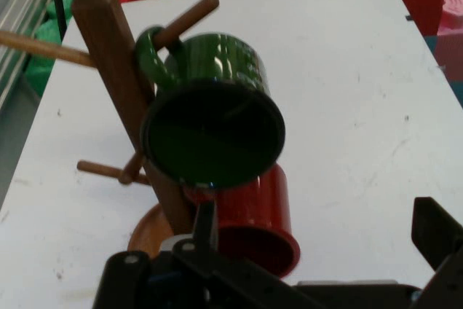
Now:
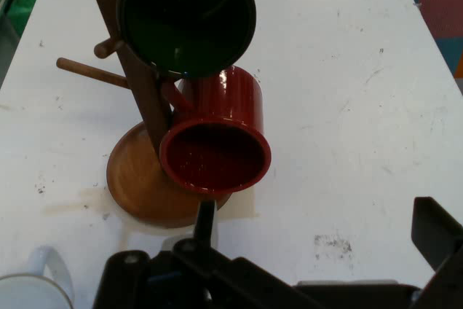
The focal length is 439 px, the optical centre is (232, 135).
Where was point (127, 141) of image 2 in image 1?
[147, 222]
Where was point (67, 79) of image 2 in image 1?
[85, 151]
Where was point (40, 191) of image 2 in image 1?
[59, 276]
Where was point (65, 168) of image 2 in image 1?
[83, 251]
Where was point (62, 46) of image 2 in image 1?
[80, 114]
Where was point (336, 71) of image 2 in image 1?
[360, 140]
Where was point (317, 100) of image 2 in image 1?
[342, 174]
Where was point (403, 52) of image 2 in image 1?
[429, 119]
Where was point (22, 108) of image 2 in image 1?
[40, 184]
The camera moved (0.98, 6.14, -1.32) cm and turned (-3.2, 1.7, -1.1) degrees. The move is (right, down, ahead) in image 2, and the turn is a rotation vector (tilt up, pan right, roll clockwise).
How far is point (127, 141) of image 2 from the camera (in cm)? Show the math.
In image 1: (147, 222)
Lens distortion: small
Without the rotation = (147, 222) rotated by (3.2, -1.7, 1.1) degrees = (133, 195)
Shift in y = 195 - 141 = 54 px
Pixels from centre = 195 - 135 = 60 px
Depth = (focal length * move down - pixels from centre * move ahead) / shift = (439 * 6.14 - 60 * (-1.32)) / 54 = (2695.46 - (-79.2)) / 54 = 2774.66 / 54 = 51.4 cm
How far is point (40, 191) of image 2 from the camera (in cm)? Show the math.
In image 1: (59, 276)
Lens distortion: small
Without the rotation = (59, 276) rotated by (3.2, -1.7, 1.1) degrees = (44, 248)
Shift in y = 248 - 191 = 57 px
Pixels from centre = 248 - 135 = 113 px
Depth = (focal length * move down - pixels from centre * move ahead) / shift = (439 * 6.14 - 113 * (-1.32)) / 57 = (2695.46 - (-149.16)) / 57 = 2844.62 / 57 = 49.9 cm
